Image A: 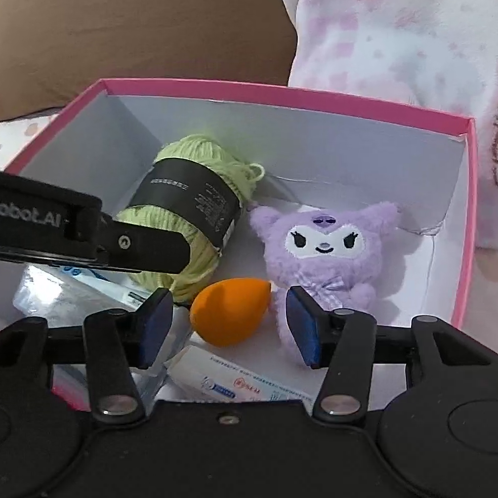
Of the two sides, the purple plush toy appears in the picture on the right.
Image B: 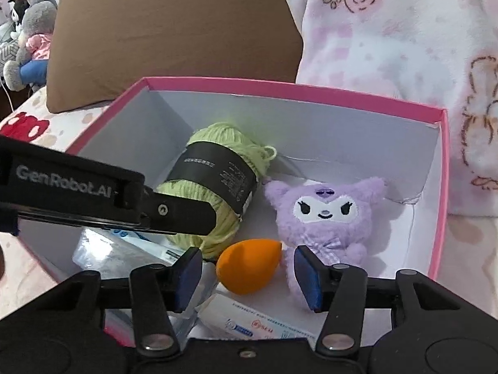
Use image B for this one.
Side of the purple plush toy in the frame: right.
